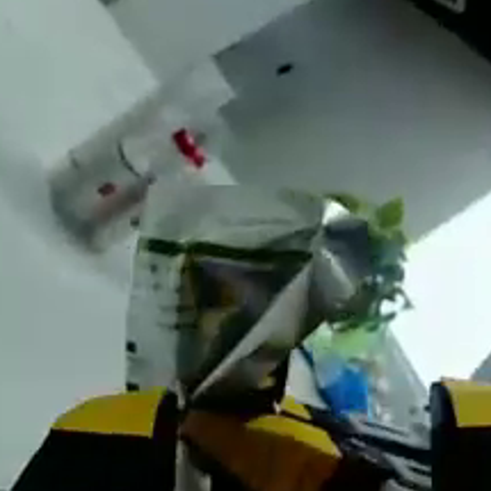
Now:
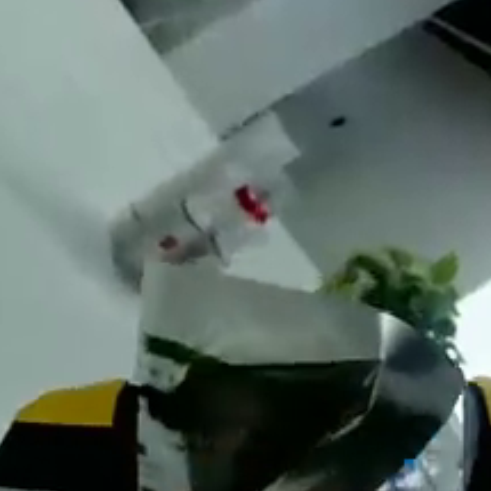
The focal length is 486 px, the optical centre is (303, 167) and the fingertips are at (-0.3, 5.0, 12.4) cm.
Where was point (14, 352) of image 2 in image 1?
out of view
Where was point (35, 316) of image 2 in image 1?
out of view
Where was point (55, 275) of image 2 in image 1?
out of view
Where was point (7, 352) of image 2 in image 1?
out of view
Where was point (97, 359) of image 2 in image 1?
[48, 313]
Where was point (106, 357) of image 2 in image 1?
[51, 308]
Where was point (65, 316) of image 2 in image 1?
[8, 268]
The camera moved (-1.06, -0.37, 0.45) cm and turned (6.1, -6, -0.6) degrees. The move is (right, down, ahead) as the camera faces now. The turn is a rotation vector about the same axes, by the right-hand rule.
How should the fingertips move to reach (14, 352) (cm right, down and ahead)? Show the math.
Same point in image 1: out of view, so can't triangulate
Estimated depth: about 22.1 cm
Right of the camera: about -16.0 cm
Down from the camera: about 10.3 cm
From the fingertips = (right, down, depth) - fingertips = (-16.0, 10.3, 22.1) - (-0.3, 5.0, 12.4) = (-15.7, 5.3, 9.7) cm
Would the fingertips close on that exact spot? no
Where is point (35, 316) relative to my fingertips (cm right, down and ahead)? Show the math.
Same point in image 1: out of view, so can't triangulate
Estimated depth: about 25.7 cm
Right of the camera: about -16.6 cm
Down from the camera: about 9.2 cm
From the fingertips = (right, down, depth) - fingertips = (-16.6, 9.2, 25.7) - (-0.3, 5.0, 12.4) = (-16.3, 4.2, 13.3) cm
Would the fingertips close on that exact spot? no
